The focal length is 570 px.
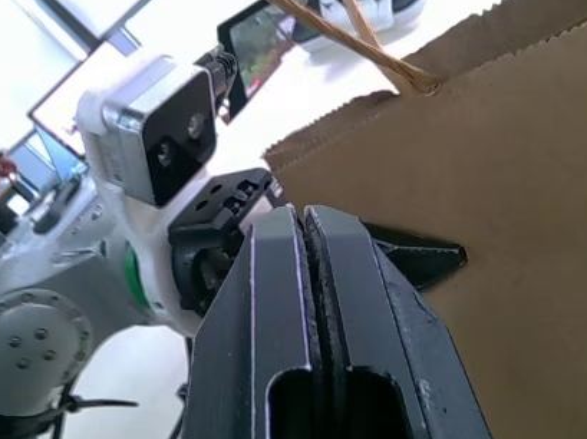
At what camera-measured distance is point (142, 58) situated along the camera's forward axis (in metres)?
0.186

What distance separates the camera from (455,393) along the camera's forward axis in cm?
6.3

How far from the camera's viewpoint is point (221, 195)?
206 millimetres

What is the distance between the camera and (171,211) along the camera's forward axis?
20.8 centimetres

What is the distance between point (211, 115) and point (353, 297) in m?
0.143

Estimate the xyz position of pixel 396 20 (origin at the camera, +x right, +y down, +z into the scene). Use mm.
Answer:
(113, -218, 613)

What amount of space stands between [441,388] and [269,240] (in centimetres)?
3.2

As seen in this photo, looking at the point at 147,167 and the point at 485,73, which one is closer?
the point at 485,73

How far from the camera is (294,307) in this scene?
0.229 ft

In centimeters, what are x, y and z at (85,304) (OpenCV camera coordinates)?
(-9.3, 3.8, 24.9)

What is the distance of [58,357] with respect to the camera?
0.251 meters

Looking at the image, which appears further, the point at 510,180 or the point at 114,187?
the point at 114,187

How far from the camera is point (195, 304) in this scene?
0.212 meters

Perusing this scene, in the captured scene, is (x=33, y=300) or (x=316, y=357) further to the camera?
(x=33, y=300)

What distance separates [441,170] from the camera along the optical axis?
0.442 feet

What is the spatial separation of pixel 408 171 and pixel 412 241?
17 millimetres

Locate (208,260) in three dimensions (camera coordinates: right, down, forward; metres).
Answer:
(-0.031, 0.015, 0.204)

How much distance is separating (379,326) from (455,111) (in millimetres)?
76

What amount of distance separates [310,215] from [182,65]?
0.114 m

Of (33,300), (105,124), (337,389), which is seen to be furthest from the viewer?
(33,300)

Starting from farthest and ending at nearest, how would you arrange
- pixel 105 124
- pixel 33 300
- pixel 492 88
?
pixel 33 300 > pixel 105 124 > pixel 492 88

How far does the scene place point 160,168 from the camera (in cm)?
18.8

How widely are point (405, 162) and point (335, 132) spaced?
0.023 meters
